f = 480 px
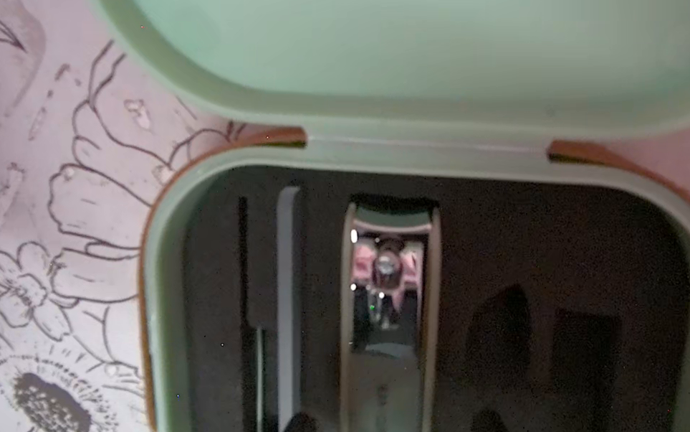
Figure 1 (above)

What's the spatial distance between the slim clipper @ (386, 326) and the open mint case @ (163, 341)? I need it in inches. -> roughly 1.8 inches
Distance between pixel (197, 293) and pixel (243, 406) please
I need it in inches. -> Roughly 1.0 inches.
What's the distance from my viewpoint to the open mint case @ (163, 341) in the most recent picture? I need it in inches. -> The open mint case @ (163, 341) in the most recent picture sits about 4.1 inches away.
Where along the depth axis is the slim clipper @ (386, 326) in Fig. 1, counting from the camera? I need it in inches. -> The camera is 3.7 inches from the slim clipper @ (386, 326) in Fig. 1.
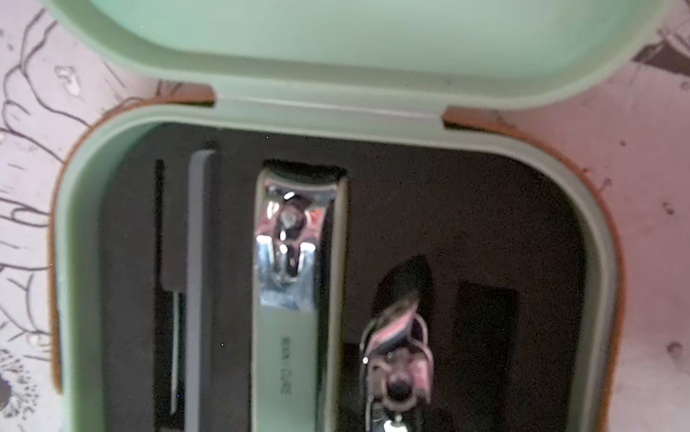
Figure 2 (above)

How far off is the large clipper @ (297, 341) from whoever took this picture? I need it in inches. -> Estimated at 4.0 inches.
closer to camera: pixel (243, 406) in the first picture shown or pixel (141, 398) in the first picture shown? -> Pixel (243, 406) in the first picture shown.
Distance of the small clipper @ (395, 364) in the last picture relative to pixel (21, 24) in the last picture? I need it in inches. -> I get 4.4 inches.
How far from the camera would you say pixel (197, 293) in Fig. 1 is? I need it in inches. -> 4.2 inches or so.
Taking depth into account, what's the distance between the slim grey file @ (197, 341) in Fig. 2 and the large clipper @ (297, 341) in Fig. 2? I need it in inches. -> They're about 0.9 inches apart.
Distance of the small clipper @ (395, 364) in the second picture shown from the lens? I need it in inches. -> Maybe 3.6 inches.
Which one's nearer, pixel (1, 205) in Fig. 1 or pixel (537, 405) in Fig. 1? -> Looks like pixel (537, 405) in Fig. 1.
